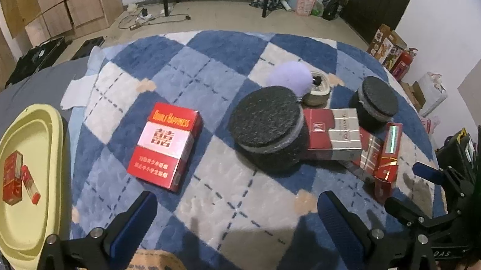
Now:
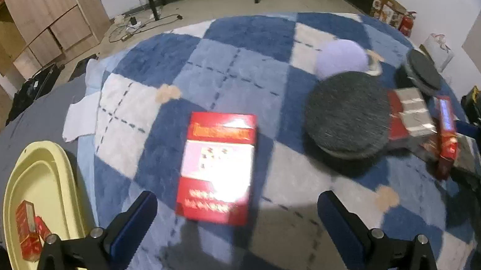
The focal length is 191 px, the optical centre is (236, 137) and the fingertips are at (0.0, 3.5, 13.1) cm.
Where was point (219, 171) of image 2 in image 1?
[163, 146]
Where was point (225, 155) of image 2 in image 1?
[169, 136]
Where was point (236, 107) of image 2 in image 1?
[191, 105]
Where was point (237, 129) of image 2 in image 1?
[182, 119]
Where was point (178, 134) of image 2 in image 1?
[145, 118]
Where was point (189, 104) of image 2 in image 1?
[159, 97]
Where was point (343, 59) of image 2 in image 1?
[287, 78]
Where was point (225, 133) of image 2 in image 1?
[173, 120]
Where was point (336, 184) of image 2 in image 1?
[257, 179]
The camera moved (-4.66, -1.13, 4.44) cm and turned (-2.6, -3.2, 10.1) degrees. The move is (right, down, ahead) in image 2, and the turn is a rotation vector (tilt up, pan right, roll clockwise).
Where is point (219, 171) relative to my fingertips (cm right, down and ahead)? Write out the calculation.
In image 1: (163, 146)
Lens distortion: too large to triangulate
Estimated depth ~ 13.2 cm
Right of the camera = (x - centre x) * depth / focal length = (219 - 236) * 13.2 / 191 = -1.2 cm
Down from the camera = (y - centre y) * depth / focal length = (171 - 137) * 13.2 / 191 = 2.3 cm
From the fingertips = (right, down, depth) - fingertips = (-1.2, 2.3, 13.2) - (0.0, 3.5, 13.1) = (-1.2, -1.2, 0.1) cm
If I closed now, would that point be between the fingertips? yes
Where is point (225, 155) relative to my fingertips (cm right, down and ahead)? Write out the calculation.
In image 1: (169, 136)
Lens distortion: too large to triangulate
Estimated depth ~ 13.6 cm
Right of the camera = (x - centre x) * depth / focal length = (225 - 236) * 13.6 / 191 = -0.8 cm
Down from the camera = (y - centre y) * depth / focal length = (155 - 137) * 13.6 / 191 = 1.3 cm
From the fingertips = (right, down, depth) - fingertips = (-0.8, 1.3, 13.6) - (0.0, 3.5, 13.1) = (-0.8, -2.2, 0.5) cm
If I closed now, would that point be between the fingertips? no
